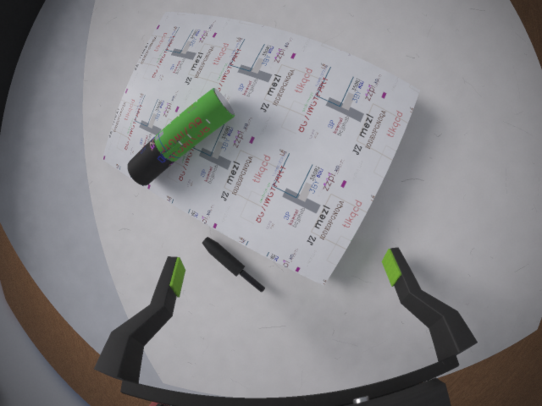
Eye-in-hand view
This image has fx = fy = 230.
The battery at column 180, row 136 lies at roughly 10.4 cm from the camera.
In camera coordinates, the point at column 62, row 293 has a depth of 20.2 cm.
The straight-line distance between the plug at column 229, row 261 and the point at column 62, row 293 is 27.2 cm.
The estimated depth of the plug at column 229, row 261 from the camera is 13.2 cm.
The camera sees the point at column 168, row 145 at a depth of 10.6 cm.
The distance between the lens and the book at column 277, row 139 is 11.3 cm.
The camera's distance to the point at column 140, row 266 comes out to 15.7 cm.
The camera is separated from the point at column 334, row 139 by 10.7 cm.
